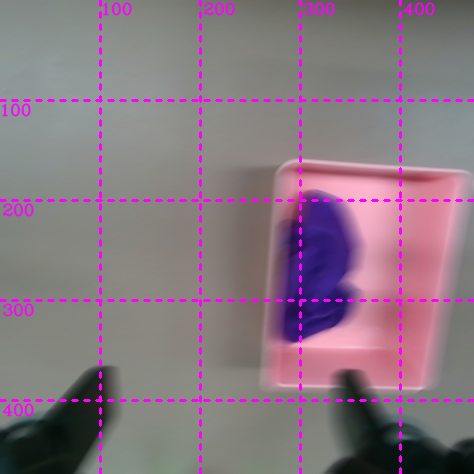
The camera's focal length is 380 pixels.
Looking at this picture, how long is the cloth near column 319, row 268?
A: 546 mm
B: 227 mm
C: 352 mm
B
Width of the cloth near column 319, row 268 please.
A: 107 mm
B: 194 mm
A
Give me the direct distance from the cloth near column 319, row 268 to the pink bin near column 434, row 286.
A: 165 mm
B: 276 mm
A
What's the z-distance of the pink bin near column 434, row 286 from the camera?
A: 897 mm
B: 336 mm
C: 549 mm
C
